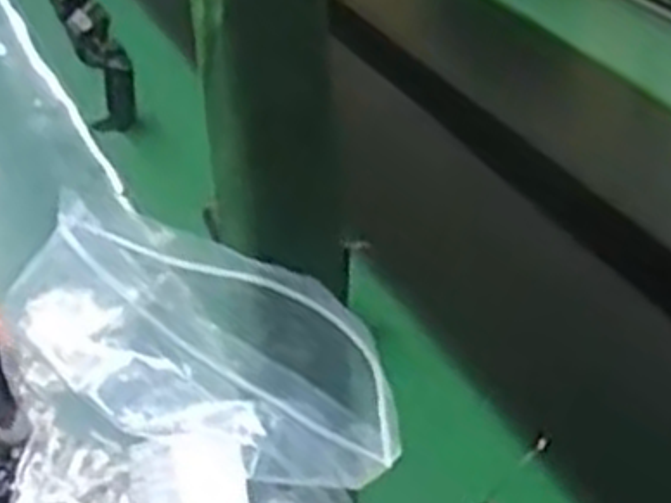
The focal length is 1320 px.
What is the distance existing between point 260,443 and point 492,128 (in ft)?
2.088

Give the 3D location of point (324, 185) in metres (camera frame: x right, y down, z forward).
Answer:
(-0.005, -0.028, 0.554)

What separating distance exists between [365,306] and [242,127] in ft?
1.226

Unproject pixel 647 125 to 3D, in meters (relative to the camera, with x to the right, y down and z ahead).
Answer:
(0.373, -0.151, 1.563)

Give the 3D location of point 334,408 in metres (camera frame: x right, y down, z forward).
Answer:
(0.000, 0.063, 0.524)

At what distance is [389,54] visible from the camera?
1.166 m

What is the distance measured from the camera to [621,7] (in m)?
1.605

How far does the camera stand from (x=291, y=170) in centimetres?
53.5

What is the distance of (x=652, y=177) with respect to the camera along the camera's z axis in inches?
59.93

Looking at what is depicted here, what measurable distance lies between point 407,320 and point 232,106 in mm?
397

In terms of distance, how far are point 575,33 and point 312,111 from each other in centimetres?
117.5

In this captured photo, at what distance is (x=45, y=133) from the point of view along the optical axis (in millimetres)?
1188

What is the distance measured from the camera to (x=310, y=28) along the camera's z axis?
0.516m

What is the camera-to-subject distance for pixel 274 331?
1.820 ft

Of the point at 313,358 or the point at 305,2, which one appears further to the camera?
the point at 313,358

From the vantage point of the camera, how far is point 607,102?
167.3 cm

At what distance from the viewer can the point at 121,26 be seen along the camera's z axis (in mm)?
1339

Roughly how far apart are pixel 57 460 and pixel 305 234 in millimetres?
158

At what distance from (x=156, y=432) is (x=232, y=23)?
170 millimetres
